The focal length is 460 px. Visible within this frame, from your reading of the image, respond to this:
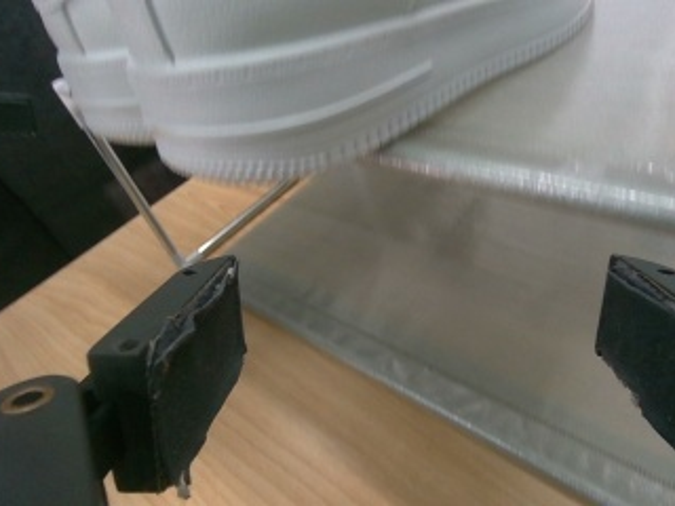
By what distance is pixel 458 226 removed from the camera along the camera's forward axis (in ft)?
1.34

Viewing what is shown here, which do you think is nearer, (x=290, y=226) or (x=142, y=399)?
(x=142, y=399)

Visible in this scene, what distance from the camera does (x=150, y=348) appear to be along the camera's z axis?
0.07 m

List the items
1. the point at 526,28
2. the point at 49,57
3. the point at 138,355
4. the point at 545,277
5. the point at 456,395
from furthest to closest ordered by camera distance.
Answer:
the point at 49,57 → the point at 545,277 → the point at 456,395 → the point at 526,28 → the point at 138,355

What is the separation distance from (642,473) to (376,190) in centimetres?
33.9

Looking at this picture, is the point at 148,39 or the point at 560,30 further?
the point at 560,30

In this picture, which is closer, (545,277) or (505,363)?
(505,363)

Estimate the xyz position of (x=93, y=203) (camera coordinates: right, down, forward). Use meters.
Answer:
(-0.631, -0.130, 1.256)

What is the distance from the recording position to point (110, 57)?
0.575 ft

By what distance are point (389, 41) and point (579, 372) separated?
0.791 feet

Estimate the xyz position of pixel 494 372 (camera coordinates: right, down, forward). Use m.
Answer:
(0.105, 0.080, 0.297)

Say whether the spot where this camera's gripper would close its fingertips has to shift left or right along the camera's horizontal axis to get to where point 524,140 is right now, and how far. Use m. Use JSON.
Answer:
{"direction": "right", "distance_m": 0.045}

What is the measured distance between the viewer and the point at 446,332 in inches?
13.07

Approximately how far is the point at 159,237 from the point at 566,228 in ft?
1.21

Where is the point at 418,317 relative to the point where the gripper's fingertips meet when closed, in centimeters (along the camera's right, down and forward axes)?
(4.3, 4.3, 23.8)

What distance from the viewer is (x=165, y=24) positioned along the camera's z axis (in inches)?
5.09

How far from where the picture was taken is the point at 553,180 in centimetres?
13.0

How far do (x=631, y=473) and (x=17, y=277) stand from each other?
1373 millimetres

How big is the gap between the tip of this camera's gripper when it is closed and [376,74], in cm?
7.1

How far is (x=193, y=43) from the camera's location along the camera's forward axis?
129 millimetres

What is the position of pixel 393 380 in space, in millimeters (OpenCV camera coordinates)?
(40, 89, 317)

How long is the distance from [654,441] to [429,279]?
18.9cm

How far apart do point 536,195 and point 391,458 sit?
20.9 centimetres

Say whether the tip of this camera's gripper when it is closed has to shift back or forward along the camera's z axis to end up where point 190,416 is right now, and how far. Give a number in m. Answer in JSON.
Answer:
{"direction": "back", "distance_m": 0.035}

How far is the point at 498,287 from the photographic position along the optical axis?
1.132ft

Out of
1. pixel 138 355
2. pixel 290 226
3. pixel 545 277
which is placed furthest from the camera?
pixel 290 226

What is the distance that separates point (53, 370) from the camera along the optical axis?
1.433ft
